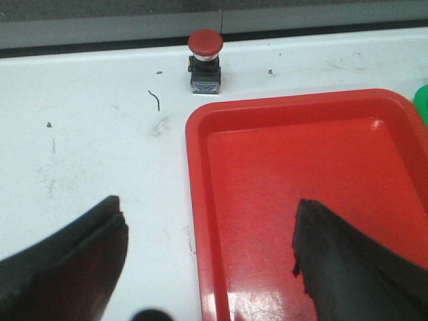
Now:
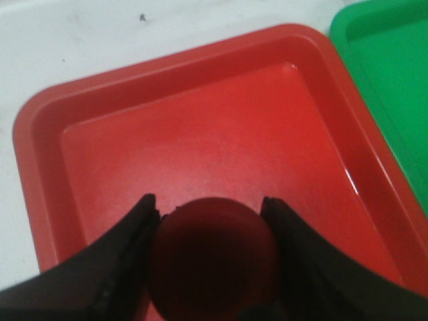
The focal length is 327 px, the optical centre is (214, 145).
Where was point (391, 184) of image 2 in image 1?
out of view
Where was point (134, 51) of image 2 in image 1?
[263, 93]
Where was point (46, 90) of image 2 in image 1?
[210, 105]
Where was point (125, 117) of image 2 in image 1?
[252, 134]
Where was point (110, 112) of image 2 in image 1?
[242, 129]
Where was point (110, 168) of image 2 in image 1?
[238, 167]
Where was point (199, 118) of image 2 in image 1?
[306, 145]
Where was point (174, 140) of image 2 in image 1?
[286, 157]
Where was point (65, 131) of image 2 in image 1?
[211, 136]
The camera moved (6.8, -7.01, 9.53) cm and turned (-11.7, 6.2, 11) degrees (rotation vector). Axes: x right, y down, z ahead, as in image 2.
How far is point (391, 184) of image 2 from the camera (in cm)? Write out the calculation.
In image 1: out of view, so can't triangulate
Estimated depth ≈ 24.6 cm
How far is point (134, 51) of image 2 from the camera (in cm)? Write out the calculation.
In image 1: (263, 93)
Lens distortion: small
With the camera's turn undone = (263, 93) rotated by (11.7, -6.2, -11) degrees = (211, 17)
Disparity in x = 211 − 134 = 77 px
Pixels from centre = 211 − 214 = -3 px
Depth = (focal length × move right − pixels from centre × move ahead) ÷ disparity = (327 × 6.8 − (-3) × 9.53) ÷ 77 = (2223.6 − (-28.59)) ÷ 77 = 2252.19 ÷ 77 = 29.2 cm
